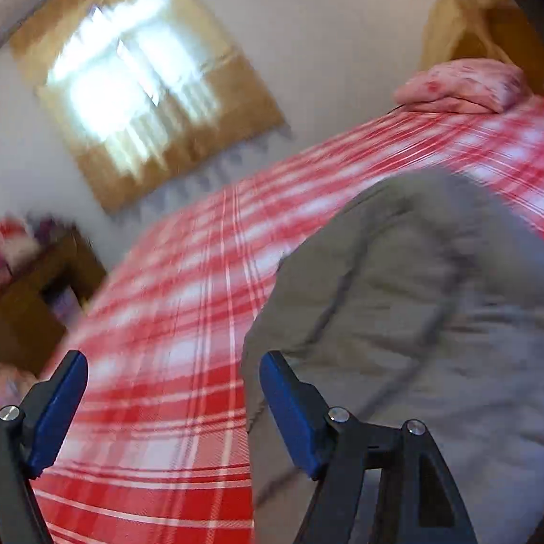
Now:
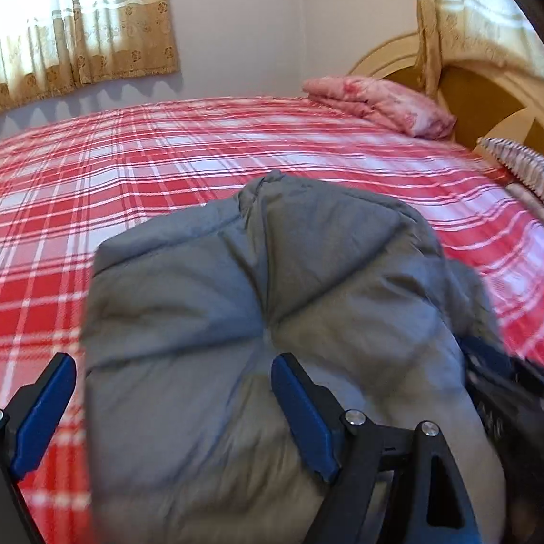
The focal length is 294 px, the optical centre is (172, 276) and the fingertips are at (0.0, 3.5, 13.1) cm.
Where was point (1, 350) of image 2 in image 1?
[218, 423]
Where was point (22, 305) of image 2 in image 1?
[230, 386]
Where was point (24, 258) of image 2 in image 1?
[220, 344]
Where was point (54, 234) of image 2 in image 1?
[240, 315]
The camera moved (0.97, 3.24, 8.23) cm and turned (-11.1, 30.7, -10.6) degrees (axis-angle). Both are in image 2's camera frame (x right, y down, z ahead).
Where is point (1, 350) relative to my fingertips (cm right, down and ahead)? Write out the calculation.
Match in image 1: (218, 423)
Lens distortion: too large to triangulate
Depth ≈ 21.0 cm
Right of the camera ≈ -14.4 cm
Down from the camera ≈ 6.2 cm
From the fingertips = (right, down, depth) - fingertips = (-14.4, 6.2, 21.0) - (0.0, 3.5, 13.1) = (-14.4, 2.7, 7.9) cm
Between the fingers? no
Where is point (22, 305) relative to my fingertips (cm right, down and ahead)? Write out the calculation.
Match in image 1: (230, 386)
Lens distortion: too large to triangulate
Depth ≈ 24.9 cm
Right of the camera ≈ -14.1 cm
Down from the camera ≈ 2.7 cm
From the fingertips = (right, down, depth) - fingertips = (-14.1, 2.7, 24.9) - (0.0, 3.5, 13.1) = (-14.1, -0.8, 11.8) cm
Between the fingers? no
